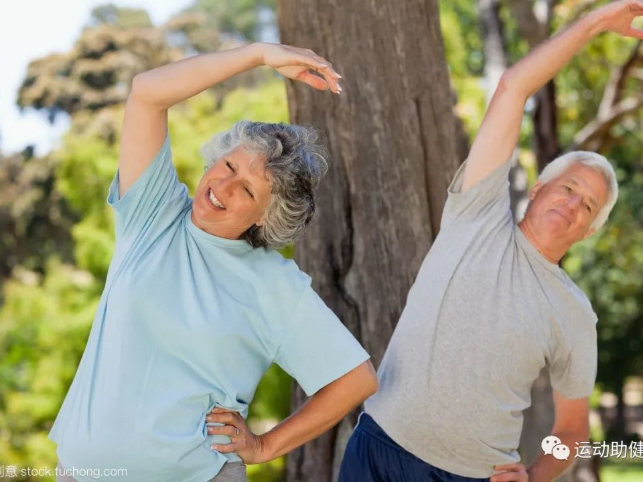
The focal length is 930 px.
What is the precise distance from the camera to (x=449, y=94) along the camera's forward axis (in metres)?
3.74

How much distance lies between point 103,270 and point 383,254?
6698 mm

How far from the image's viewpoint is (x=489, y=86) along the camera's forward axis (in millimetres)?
7329

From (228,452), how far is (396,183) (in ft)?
4.63

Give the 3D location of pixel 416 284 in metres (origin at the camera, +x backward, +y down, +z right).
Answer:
(-2.70, 0.13, 0.28)

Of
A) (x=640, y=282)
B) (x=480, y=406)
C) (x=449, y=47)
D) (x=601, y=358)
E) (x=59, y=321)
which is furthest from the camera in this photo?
(x=601, y=358)

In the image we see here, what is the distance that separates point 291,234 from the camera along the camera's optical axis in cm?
254

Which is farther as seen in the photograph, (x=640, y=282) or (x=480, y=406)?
(x=640, y=282)

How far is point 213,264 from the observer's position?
2.53m

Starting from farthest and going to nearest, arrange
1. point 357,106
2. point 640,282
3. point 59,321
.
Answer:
point 640,282 → point 59,321 → point 357,106

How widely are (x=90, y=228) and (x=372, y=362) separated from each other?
6609mm

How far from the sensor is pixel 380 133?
3.49 meters

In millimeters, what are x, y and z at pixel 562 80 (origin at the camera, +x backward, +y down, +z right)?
(-12897, -2230, 3348)

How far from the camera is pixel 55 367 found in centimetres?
879

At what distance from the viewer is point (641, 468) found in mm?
18764

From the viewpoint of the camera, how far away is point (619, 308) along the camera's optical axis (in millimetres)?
17394

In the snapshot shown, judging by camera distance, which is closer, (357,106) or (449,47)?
(357,106)

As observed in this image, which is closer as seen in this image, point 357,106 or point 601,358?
point 357,106

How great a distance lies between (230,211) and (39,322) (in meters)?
8.48

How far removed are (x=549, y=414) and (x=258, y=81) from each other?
23.8 meters

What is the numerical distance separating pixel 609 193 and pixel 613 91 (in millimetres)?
6078

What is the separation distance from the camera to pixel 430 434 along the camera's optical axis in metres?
2.60

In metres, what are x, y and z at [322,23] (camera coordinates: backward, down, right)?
(-3.56, -0.84, 0.00)
